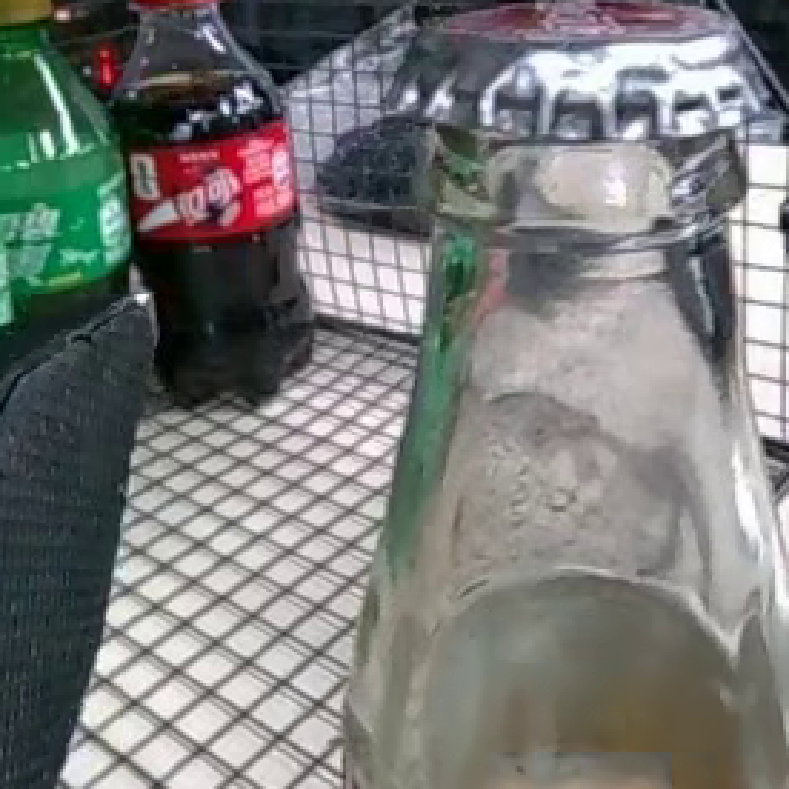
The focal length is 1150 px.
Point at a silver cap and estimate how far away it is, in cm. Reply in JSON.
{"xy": [547, 70], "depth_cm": 9.5}
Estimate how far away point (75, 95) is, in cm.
35.2
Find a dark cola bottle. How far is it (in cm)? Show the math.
Pixel: (198, 112)
Endpoints: (129, 184), (293, 160)
Size in the image = √((293 − 129)² + (184 − 160)²) = 166 px
Real size ≈ 5.5 cm
Distance from the camera = focal length × real size ÷ size in the image = 1150 × 5.5 ÷ 166 = 38.1 cm
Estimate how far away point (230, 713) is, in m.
0.267
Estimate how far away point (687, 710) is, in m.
0.103
